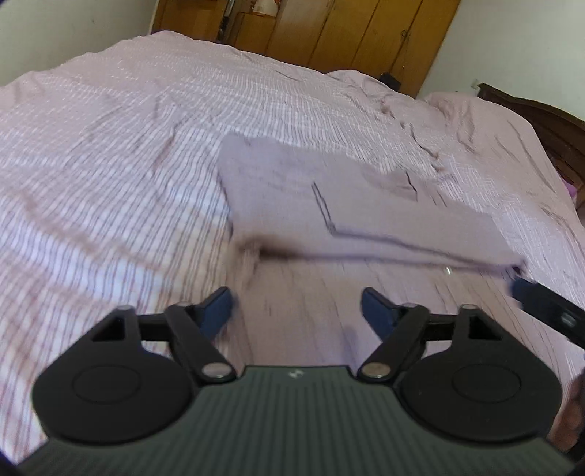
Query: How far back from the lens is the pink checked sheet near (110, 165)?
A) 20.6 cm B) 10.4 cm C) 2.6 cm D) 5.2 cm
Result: A) 20.6 cm
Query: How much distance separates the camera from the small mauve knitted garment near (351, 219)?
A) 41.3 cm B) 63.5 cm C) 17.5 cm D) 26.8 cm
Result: D) 26.8 cm
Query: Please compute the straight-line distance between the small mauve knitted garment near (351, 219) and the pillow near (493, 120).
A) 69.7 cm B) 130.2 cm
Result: B) 130.2 cm
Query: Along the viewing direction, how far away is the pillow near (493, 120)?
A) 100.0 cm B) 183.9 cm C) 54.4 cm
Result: A) 100.0 cm
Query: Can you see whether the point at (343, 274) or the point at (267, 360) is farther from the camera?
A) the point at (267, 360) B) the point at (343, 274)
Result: B) the point at (343, 274)
